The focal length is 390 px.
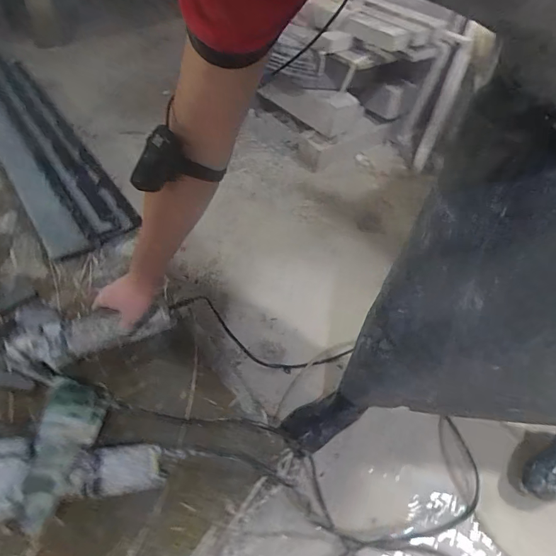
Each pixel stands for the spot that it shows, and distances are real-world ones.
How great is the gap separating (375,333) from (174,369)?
0.358m

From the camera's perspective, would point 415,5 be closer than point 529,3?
No

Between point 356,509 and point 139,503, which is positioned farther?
point 356,509

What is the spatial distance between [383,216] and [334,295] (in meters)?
0.441

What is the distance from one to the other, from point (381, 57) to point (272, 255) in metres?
0.731

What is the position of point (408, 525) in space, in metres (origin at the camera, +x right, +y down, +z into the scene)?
(0.267, 0.505, 0.840)

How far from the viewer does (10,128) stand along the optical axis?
111.4 centimetres

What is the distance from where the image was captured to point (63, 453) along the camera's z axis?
20.82 inches

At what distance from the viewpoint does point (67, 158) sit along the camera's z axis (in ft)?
3.519

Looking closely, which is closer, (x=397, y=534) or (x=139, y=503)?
(x=139, y=503)

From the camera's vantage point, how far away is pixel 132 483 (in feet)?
1.792

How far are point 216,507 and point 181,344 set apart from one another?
0.276 meters

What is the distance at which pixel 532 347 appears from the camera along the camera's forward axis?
56.6 centimetres

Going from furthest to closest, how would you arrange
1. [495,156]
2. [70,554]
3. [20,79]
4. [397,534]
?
[20,79] > [397,534] > [70,554] > [495,156]

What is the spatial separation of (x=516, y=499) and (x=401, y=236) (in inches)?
33.39

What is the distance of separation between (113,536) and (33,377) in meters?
0.305

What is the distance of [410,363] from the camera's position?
66.4 centimetres

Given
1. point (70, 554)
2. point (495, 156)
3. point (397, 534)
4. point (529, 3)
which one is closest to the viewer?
point (529, 3)

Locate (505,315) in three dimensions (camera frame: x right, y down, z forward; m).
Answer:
(0.310, 0.051, 0.552)

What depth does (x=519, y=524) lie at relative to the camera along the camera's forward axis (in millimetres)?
865

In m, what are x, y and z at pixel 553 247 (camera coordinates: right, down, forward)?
(0.307, -0.034, 0.450)

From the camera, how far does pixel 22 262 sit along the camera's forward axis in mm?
811

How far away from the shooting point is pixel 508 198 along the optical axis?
16.84 inches
